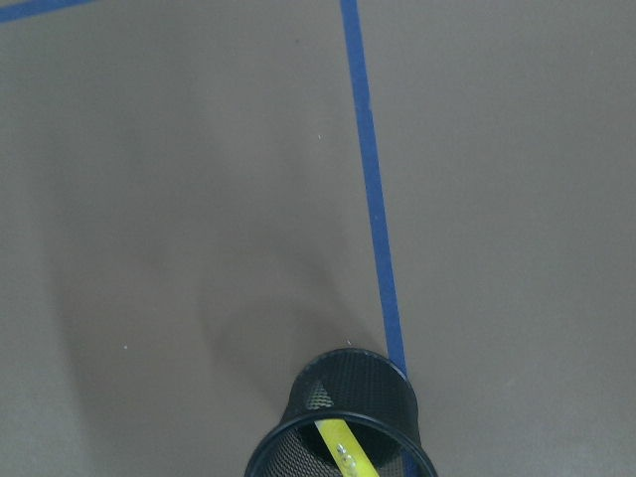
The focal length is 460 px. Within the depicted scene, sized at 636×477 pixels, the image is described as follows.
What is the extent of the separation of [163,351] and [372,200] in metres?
0.173

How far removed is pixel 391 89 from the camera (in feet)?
0.916

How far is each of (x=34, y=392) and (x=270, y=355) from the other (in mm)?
176

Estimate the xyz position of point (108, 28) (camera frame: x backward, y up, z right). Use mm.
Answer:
(-296, 137, -135)

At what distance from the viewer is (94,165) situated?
0.306 metres

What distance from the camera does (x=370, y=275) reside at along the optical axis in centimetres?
29.1

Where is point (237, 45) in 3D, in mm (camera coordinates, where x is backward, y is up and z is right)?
(-288, 122, -50)

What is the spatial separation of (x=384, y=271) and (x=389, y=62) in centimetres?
12.8

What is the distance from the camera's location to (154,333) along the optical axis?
313 millimetres

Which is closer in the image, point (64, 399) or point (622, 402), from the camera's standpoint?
point (622, 402)

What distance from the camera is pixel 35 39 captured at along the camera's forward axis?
303 mm

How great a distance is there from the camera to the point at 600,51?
264 mm

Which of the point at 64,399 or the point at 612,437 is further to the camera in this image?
the point at 64,399

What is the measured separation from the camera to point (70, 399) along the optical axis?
1.066 ft

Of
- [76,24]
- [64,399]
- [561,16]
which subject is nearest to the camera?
[561,16]

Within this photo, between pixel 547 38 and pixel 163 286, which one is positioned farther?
pixel 163 286

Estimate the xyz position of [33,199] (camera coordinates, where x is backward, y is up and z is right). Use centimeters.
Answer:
(-31.4, 2.8, -19.4)

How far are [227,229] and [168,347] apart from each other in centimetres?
9.1

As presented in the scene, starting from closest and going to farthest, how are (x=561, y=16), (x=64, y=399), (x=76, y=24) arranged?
1. (x=561, y=16)
2. (x=76, y=24)
3. (x=64, y=399)

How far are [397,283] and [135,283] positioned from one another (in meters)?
0.174

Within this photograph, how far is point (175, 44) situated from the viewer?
292 mm

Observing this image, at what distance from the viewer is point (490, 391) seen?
28.9 centimetres

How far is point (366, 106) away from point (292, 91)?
0.047 metres
